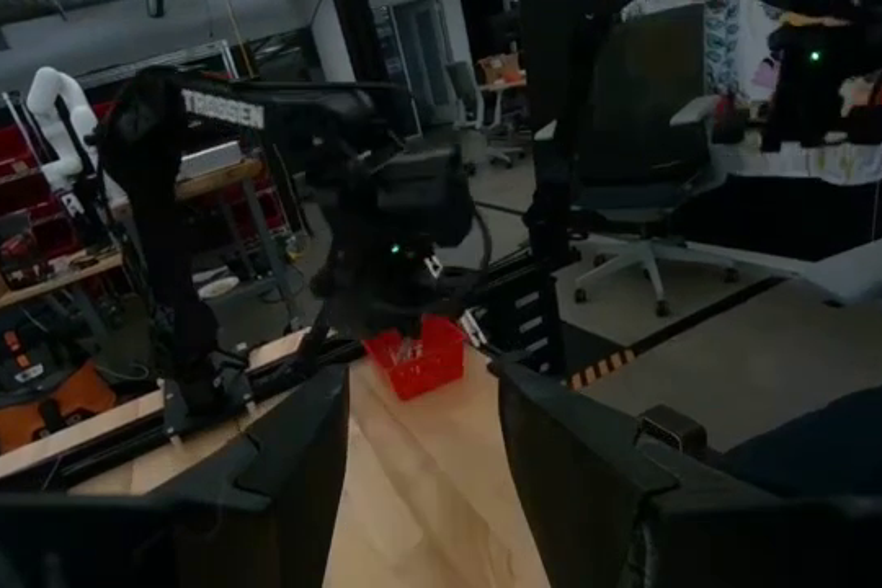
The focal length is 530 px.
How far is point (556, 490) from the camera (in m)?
0.08
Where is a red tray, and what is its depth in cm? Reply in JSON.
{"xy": [417, 360], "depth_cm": 64.9}
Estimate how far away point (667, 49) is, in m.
2.05
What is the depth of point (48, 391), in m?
2.09
